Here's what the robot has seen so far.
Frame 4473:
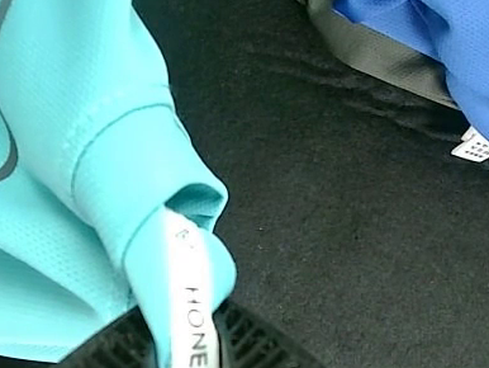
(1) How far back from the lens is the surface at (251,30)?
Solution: Somewhere near 25.4 cm.
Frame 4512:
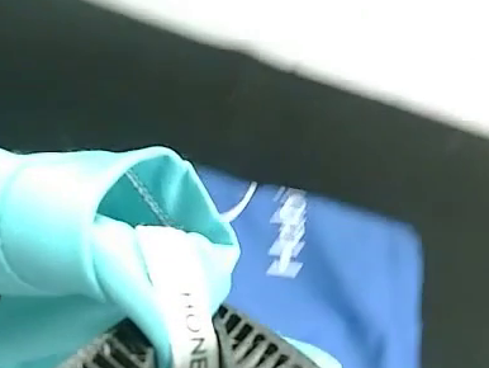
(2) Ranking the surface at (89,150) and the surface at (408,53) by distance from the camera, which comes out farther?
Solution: The surface at (408,53) lies farther out.
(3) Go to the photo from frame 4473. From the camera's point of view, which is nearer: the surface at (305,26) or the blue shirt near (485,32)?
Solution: The blue shirt near (485,32), it seems.
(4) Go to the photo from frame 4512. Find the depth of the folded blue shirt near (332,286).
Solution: I'd estimate 37.5 cm.
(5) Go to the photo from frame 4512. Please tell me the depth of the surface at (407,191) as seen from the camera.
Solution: 47.1 cm or so.
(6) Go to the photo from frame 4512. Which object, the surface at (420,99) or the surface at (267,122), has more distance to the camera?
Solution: The surface at (420,99) lies farther out.
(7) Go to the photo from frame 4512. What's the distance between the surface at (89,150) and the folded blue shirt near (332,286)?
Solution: Roughly 18.7 cm.
